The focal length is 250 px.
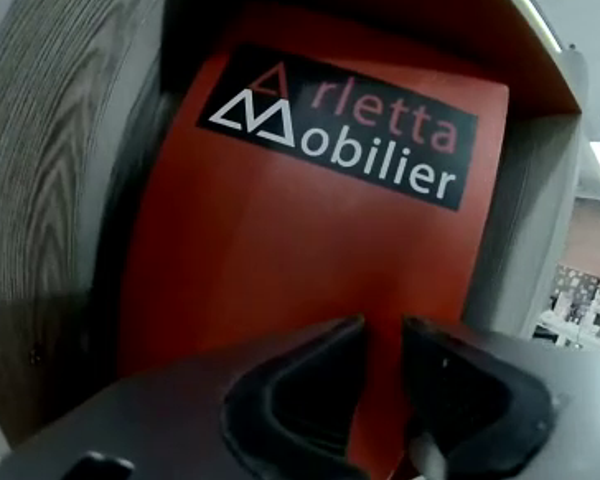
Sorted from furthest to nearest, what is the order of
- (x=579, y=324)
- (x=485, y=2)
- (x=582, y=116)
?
(x=579, y=324), (x=582, y=116), (x=485, y=2)

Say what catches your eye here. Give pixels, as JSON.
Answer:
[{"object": "divider", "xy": [70, 150]}, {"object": "book", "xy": [327, 249]}]

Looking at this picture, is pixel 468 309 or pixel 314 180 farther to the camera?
pixel 468 309

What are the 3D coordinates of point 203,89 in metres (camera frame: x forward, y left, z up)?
(0.128, 0.059, 0.080)

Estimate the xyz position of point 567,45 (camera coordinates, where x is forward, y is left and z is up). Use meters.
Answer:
(0.817, -2.016, 1.521)

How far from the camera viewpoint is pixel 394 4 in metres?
0.088

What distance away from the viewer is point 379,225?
105 mm

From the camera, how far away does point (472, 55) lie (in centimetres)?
9.5

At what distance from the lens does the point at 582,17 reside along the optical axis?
0.527m

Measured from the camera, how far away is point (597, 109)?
1152 mm

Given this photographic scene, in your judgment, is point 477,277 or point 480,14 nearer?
point 480,14

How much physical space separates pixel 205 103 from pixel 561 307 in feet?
7.772

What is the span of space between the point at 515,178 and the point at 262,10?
21.5cm

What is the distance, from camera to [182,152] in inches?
5.41

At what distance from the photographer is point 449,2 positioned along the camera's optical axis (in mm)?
71

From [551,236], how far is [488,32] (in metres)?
0.134

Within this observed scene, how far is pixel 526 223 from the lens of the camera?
12.4 cm

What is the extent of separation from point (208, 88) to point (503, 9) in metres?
0.161
